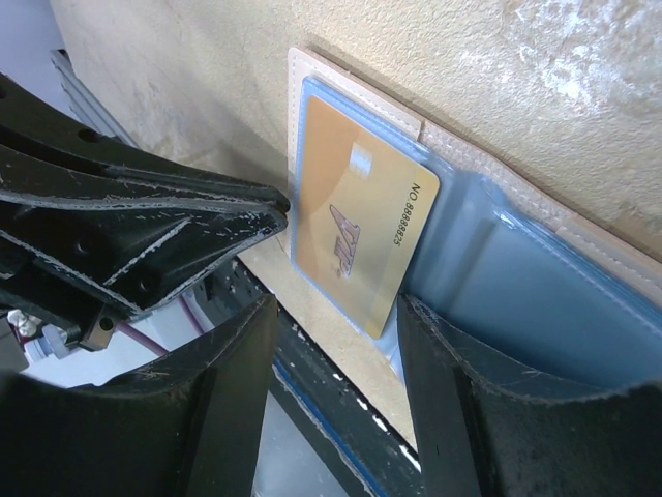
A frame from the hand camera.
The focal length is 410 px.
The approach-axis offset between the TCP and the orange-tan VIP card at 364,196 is 0.019 meters.
